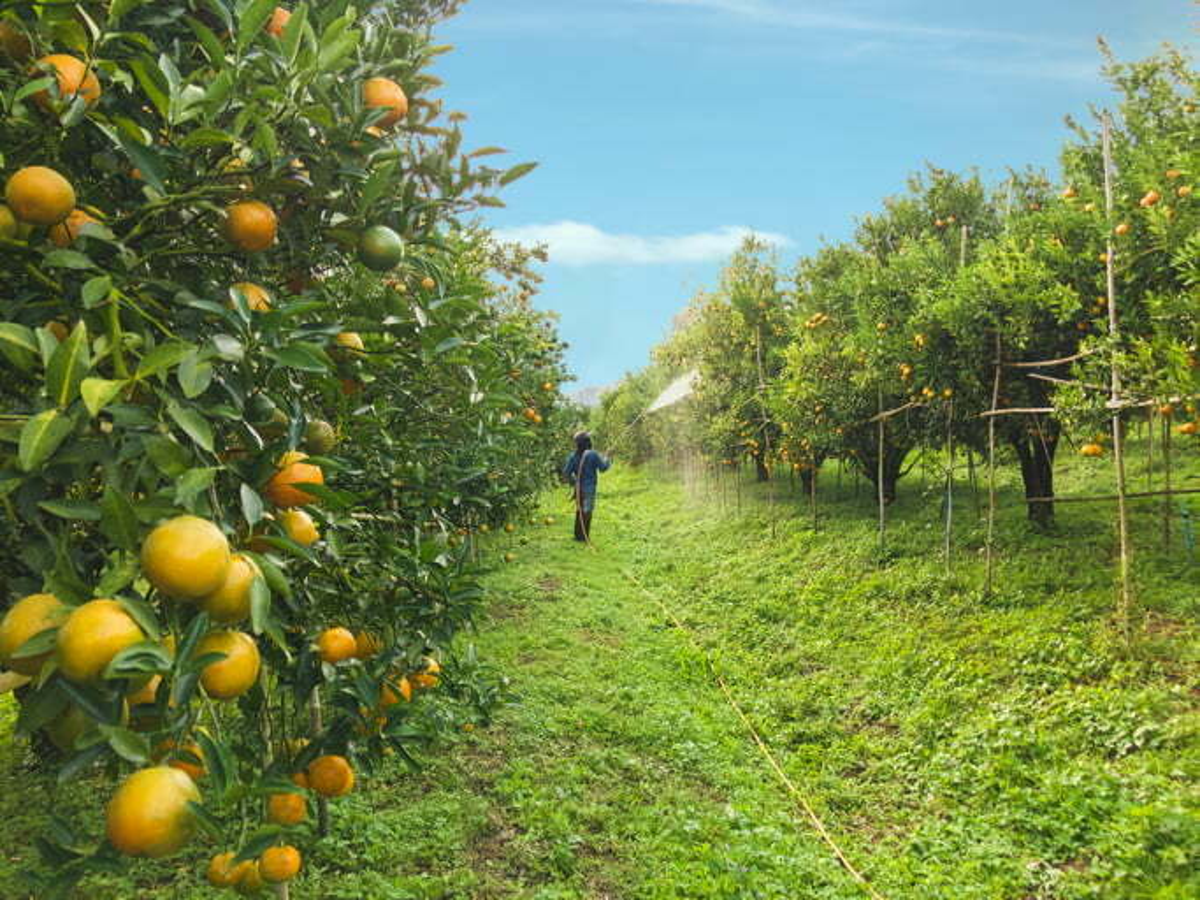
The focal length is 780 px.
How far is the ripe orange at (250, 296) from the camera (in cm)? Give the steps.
Edge pixels: (243, 281), (267, 311)
Physical span ≈ 6.8 cm
Apparent span = √((267 - 243)² + (311 - 281)²) = 38 px
Depth = focal length × physical span / apparent span = 780 × 6.8 / 38 = 139.6 cm
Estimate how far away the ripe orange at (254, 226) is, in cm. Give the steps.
Edge pixels: (224, 226), (279, 226)
Physical span ≈ 9.5 cm
Apparent span = 279 - 224 = 55 px
Depth = focal length × physical span / apparent span = 780 × 9.5 / 55 = 134.7 cm
